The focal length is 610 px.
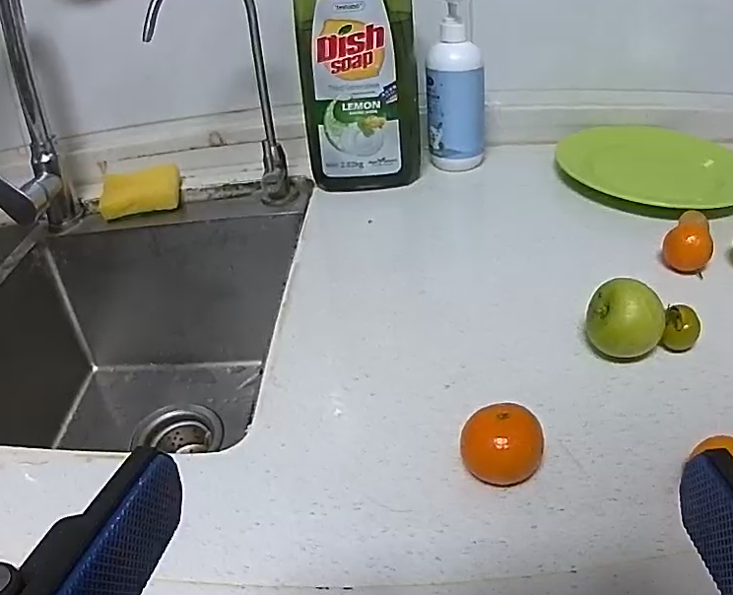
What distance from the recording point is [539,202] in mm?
546

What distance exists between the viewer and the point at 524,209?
54.0 cm

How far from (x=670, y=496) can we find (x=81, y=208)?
673mm

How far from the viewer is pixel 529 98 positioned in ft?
2.177

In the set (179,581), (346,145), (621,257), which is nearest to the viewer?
(179,581)

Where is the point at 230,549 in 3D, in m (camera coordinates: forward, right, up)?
(0.273, -0.069, -0.122)

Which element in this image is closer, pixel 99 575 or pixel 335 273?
pixel 99 575

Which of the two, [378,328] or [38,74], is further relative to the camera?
[38,74]

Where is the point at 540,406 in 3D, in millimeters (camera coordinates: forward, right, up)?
(331, 98, -63)

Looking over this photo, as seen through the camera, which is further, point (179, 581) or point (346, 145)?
point (346, 145)

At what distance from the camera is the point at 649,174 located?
0.572 metres

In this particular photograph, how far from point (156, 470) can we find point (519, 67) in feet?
2.134

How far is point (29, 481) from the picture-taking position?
31.3 centimetres

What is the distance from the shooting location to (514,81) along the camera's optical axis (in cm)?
65.4

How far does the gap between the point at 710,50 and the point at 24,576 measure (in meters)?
0.788

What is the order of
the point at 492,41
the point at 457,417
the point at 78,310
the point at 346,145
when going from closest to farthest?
the point at 457,417 → the point at 346,145 → the point at 492,41 → the point at 78,310

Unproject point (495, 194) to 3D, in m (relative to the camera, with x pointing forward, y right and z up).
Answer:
(0.568, 0.123, 0.099)

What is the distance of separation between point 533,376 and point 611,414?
5.4cm

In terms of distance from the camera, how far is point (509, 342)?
38.3 centimetres

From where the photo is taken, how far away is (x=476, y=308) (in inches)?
16.50

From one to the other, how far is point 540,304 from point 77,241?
0.517 meters

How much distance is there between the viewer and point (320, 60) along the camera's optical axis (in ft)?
1.727

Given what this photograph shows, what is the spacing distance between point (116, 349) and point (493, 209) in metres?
0.494
